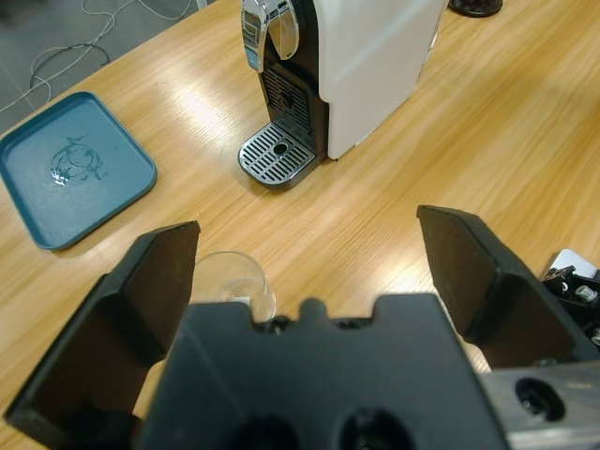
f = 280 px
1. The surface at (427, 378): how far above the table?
about 26.0 cm
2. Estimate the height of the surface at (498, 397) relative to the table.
about 25.7 cm
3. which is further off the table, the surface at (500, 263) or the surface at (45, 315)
the surface at (500, 263)
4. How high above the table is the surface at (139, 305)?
about 23.2 cm
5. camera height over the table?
about 31.0 cm
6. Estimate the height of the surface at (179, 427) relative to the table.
about 26.3 cm
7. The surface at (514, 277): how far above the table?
about 23.9 cm
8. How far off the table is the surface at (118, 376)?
about 23.0 cm
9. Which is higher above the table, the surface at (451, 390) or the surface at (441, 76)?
the surface at (451, 390)
